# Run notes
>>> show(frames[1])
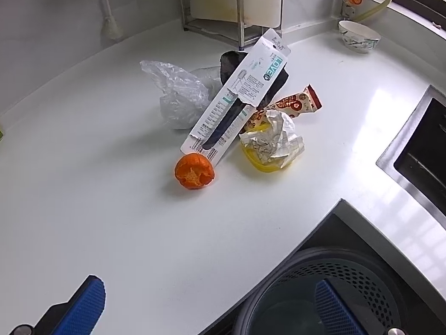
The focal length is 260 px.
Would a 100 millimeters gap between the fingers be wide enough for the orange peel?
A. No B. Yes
B.
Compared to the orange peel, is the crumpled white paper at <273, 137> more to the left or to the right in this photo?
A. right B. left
A.
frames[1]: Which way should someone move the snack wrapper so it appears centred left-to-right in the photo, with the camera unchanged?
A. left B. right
A.
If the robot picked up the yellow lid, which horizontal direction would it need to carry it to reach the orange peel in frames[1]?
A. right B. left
B.
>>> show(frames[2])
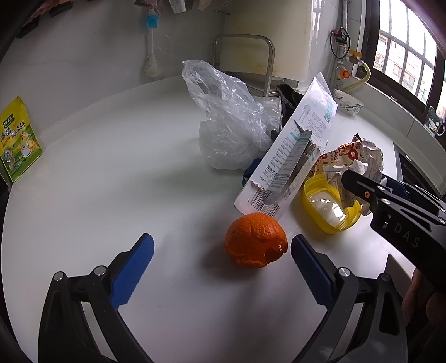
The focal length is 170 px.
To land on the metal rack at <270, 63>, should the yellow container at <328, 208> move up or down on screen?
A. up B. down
A.
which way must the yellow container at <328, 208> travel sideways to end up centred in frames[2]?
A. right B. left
B.
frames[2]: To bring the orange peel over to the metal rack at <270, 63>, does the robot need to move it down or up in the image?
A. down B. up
B.
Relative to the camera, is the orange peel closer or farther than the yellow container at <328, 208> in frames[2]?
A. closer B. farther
A.
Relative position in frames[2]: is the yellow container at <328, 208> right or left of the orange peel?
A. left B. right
B.
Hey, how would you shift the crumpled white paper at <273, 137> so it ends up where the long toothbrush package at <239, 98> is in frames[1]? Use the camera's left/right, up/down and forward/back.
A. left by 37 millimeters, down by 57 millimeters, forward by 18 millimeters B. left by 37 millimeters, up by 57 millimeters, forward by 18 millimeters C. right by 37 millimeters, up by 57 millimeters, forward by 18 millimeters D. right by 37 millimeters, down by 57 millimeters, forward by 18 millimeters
B.
